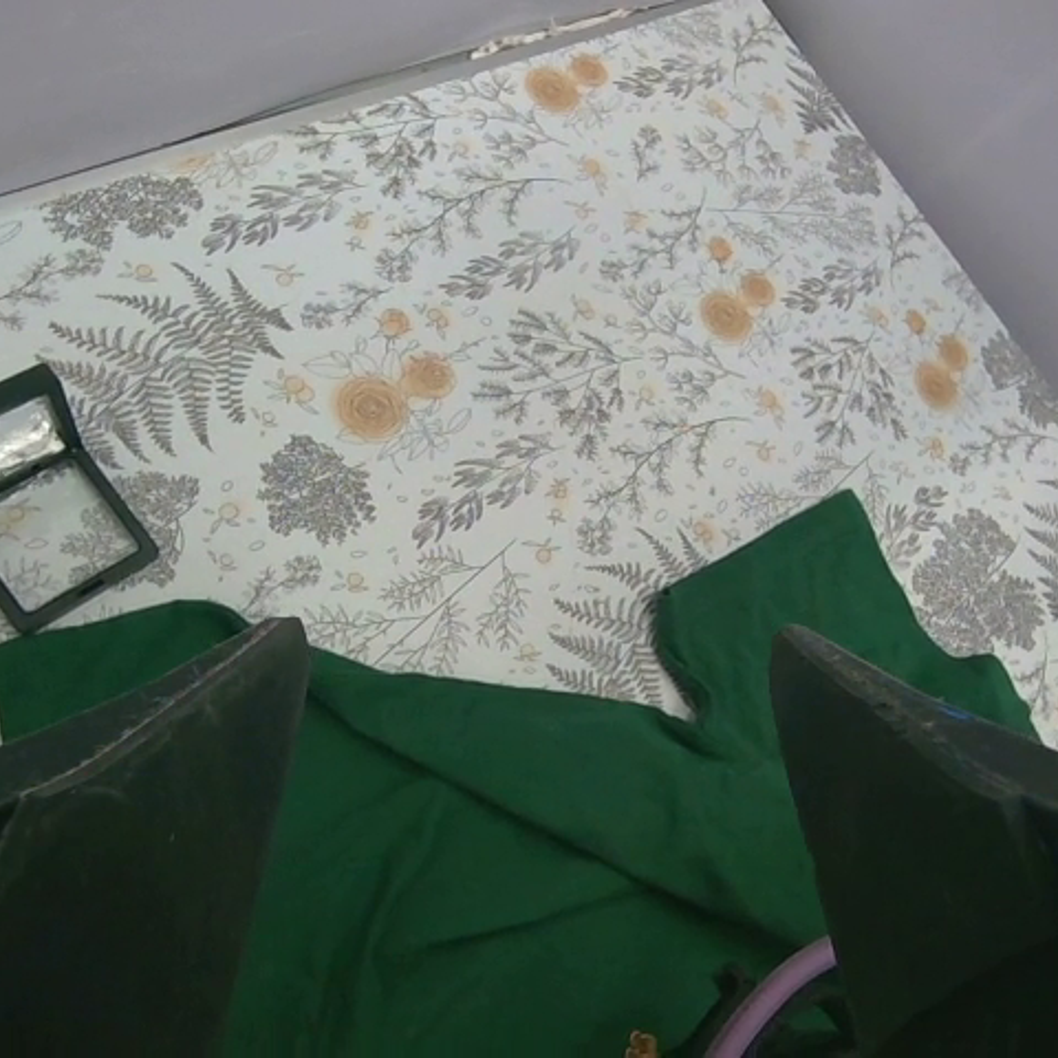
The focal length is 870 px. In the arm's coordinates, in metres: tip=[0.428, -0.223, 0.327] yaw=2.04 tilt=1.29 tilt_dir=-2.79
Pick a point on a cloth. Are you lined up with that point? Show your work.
Cloth: at (512, 869)
Spot straight below the gripper: (318, 798)
Error right in the image: about 0.096 m
Error up in the image: about -0.031 m
Image right, in the arm's axes = (cos(yaw), sin(yaw)) = (cos(2.04), sin(2.04)) = (-0.452, 0.892)
Image up, in the arm's axes = (-sin(yaw), cos(yaw)) = (-0.892, -0.452)
Move = error right * image right + error up * image up = 0.096 * (-0.452, 0.892) + (-0.031) * (-0.892, -0.452) = (-0.016, 0.100) m
Target = tip + move = (0.428, -0.223) + (-0.016, 0.100) = (0.412, -0.123) m
Distance to move = sqrt((-0.016)^2 + 0.100^2) = 0.101 m
Lined up (within 0.02 m)? 0.101 >= 0.02, so no
